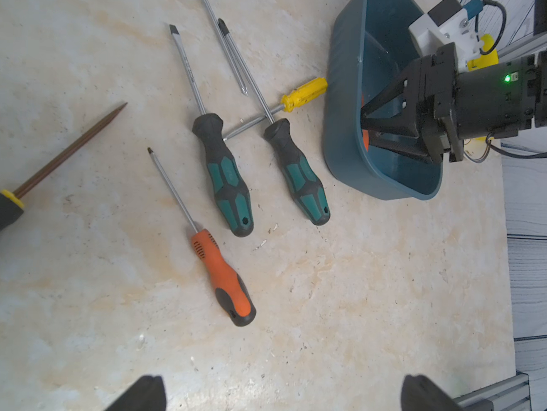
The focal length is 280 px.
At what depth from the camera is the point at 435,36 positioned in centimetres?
27.8

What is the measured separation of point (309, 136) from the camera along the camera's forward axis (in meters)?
0.331

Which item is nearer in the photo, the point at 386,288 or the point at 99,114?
the point at 99,114

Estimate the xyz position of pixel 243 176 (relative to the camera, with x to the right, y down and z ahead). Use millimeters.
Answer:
(-29, -25, 273)

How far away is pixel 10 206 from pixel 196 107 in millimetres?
150

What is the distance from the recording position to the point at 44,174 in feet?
0.600

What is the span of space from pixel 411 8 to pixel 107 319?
47.1cm

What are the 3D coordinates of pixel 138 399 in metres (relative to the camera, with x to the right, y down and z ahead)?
(-0.038, 0.052, 0.076)

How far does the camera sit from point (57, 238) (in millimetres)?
186

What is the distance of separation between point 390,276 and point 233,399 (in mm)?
250

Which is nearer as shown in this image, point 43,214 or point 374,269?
point 43,214

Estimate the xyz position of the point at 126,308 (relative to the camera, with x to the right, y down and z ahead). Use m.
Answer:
(-0.107, 0.071, 0.201)

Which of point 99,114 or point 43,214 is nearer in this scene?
point 43,214

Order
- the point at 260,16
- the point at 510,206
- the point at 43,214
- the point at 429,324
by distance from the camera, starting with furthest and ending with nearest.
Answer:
the point at 510,206 → the point at 429,324 → the point at 260,16 → the point at 43,214

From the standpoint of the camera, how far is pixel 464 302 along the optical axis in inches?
18.89

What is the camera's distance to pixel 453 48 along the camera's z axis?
0.242 m

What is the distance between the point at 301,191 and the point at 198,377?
0.179 metres

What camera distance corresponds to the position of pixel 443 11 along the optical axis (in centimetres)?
27.8

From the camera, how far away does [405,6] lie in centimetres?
37.8

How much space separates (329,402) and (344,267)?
0.137m

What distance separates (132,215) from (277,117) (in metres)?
0.175

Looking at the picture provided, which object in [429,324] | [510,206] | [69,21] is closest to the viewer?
[69,21]

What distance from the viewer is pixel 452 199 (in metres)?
0.506
